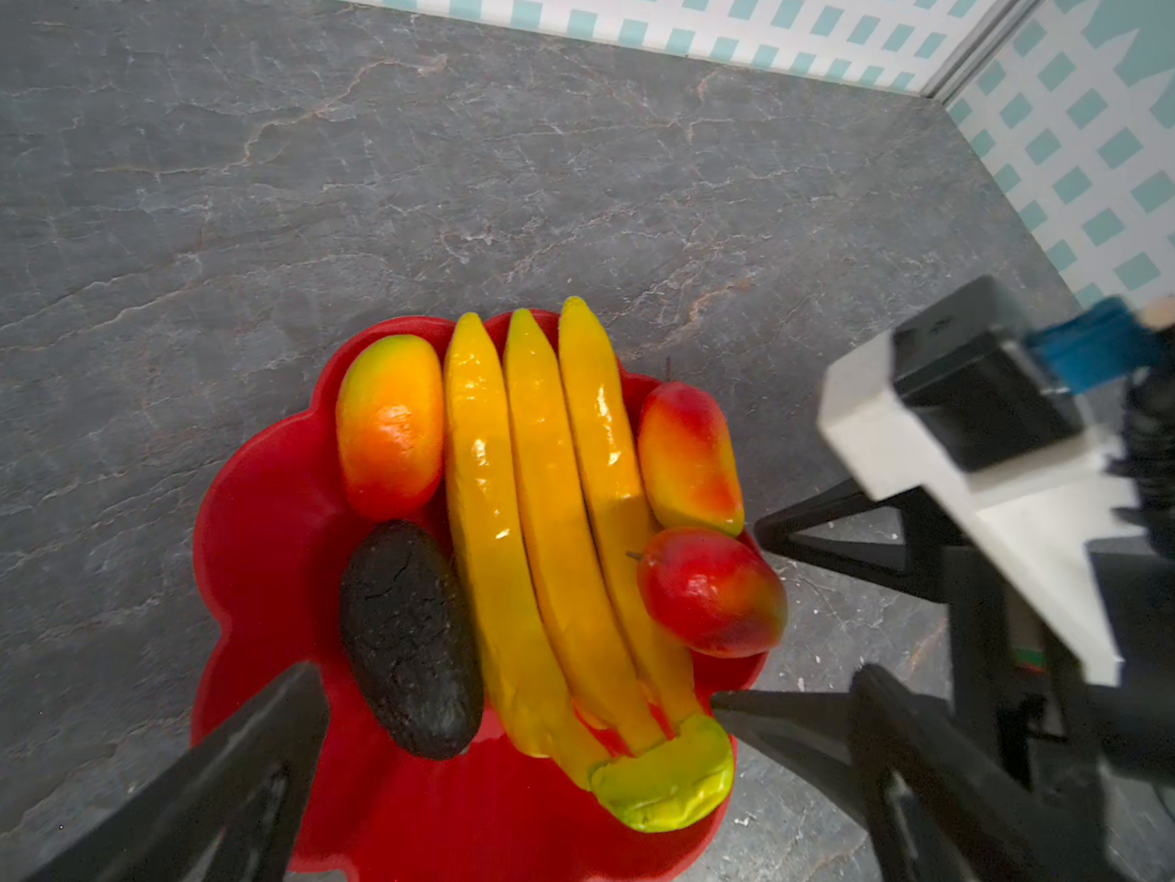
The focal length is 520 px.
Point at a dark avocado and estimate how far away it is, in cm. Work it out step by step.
Pixel: (403, 601)
Edges: (345, 652), (473, 630)
Span in the image = sqrt((473 - 345)^2 + (652 - 630)^2) = 130 px
True span: about 5.1 cm
Depth = focal length * true span / span in the image = 520 * 5.1 / 130 = 20.4 cm
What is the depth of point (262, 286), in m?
0.309
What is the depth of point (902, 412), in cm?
12.5
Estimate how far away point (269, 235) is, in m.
0.325
